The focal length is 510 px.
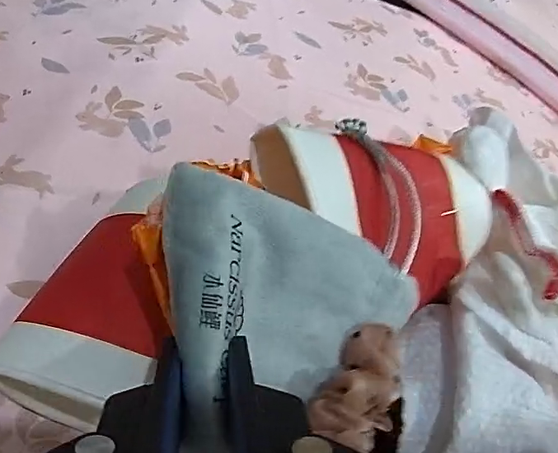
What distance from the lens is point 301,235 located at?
0.141 meters

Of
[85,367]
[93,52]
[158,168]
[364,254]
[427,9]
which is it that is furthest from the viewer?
[427,9]

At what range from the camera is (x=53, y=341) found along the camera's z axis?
127 millimetres

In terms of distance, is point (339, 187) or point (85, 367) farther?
point (339, 187)

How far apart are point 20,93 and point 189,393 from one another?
190mm

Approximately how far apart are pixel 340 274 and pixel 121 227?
0.218 feet

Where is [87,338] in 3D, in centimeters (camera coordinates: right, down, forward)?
(-5.1, 3.0, 12.7)

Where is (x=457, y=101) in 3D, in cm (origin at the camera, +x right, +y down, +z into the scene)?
(13.0, -8.8, 34.1)

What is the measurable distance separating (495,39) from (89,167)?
35.0 centimetres

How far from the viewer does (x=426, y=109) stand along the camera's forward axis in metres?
0.321

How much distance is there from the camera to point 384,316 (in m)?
0.155

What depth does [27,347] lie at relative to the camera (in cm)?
12.6

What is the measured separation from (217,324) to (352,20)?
305 mm

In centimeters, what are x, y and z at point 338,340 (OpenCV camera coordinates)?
(1.8, 3.3, 14.7)

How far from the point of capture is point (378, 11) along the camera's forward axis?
0.379 meters

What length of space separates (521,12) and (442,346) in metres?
0.346

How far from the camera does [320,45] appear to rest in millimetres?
320

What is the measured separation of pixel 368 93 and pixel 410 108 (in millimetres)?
31

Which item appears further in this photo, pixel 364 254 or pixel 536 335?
pixel 536 335

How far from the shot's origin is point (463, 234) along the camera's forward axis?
0.640 ft

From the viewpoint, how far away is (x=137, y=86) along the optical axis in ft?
0.810

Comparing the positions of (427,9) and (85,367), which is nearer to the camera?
(85,367)

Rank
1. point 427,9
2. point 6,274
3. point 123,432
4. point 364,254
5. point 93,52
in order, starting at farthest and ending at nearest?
point 427,9, point 93,52, point 6,274, point 364,254, point 123,432
